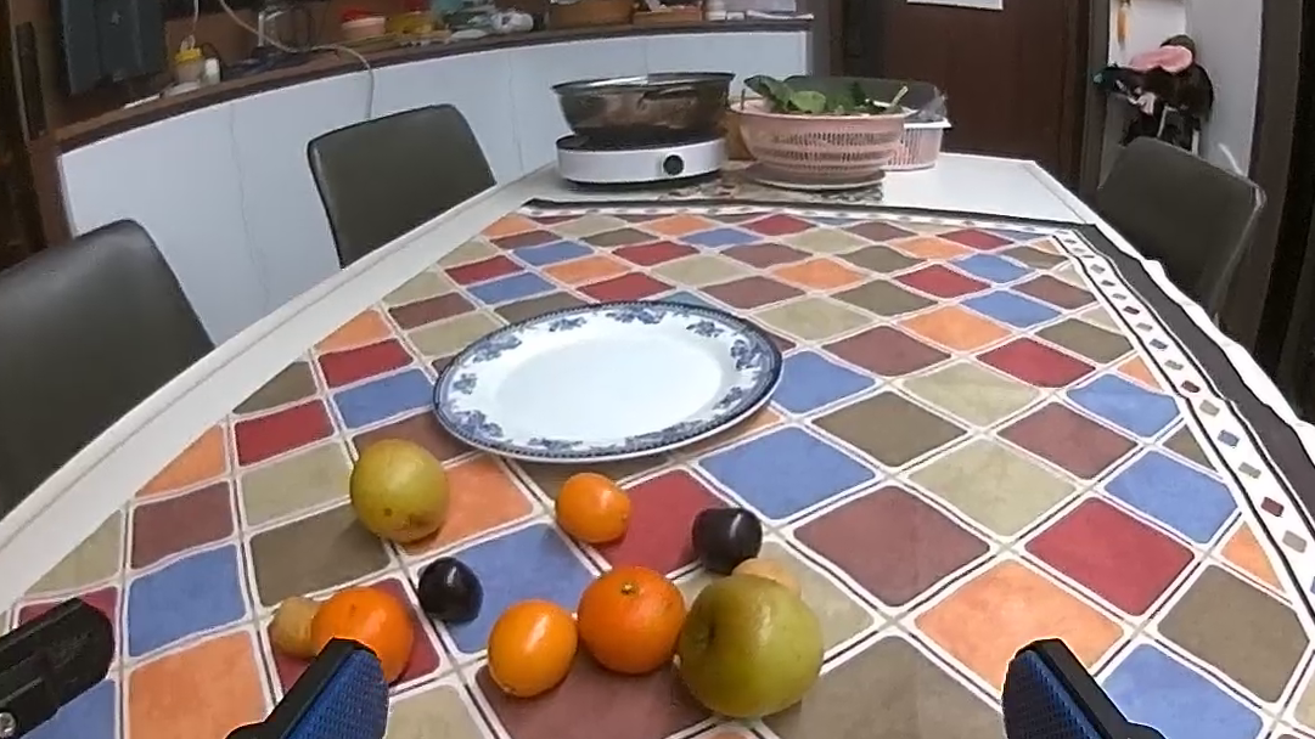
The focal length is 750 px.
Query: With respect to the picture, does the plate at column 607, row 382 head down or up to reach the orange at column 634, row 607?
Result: down
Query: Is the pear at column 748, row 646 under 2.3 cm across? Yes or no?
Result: no
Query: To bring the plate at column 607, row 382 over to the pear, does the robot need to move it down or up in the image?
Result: down
